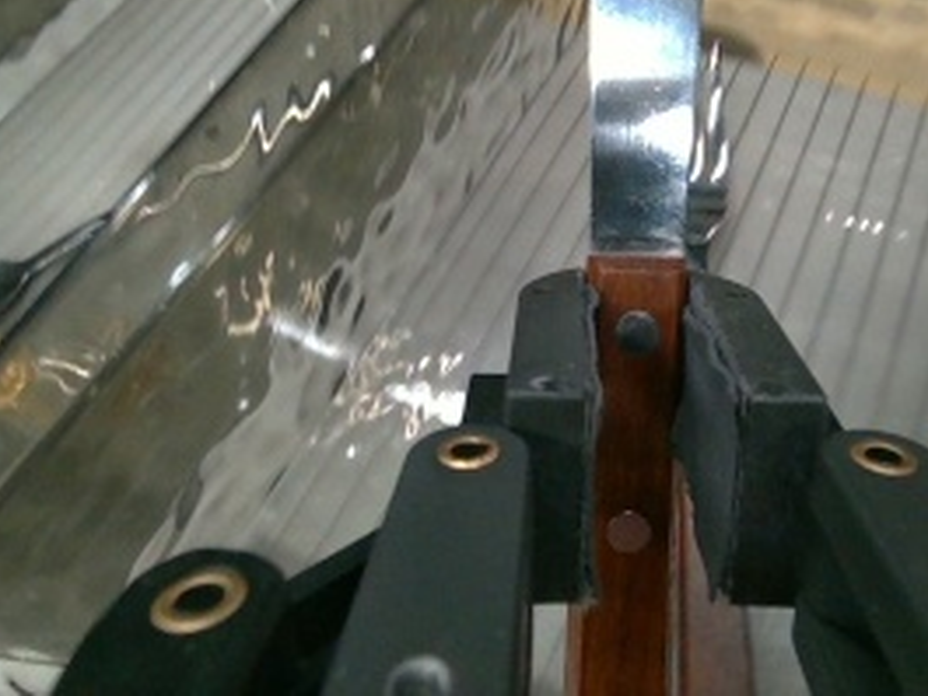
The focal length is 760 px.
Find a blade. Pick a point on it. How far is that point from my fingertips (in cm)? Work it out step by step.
Where the fingertips would meet: pixel (616, 321), depth ~ 11.2 cm
Blade: pixel (632, 113), depth ~ 8.7 cm
Ahead = object depth - fingertip depth = 8.7 - 11.2 = -2.5 cm
Right of the fingertips ~ 0.0 cm
Down from the fingertips ~ -2.5 cm
Total distance = sqrt(ahead**2 + right**2 + down**2) = sqrt((-2.5)**2 + 0.0**2 + (-2.5)**2) = 3.5 cm
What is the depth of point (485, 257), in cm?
22.6
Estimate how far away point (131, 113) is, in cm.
26.9
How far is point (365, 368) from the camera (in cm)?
20.8
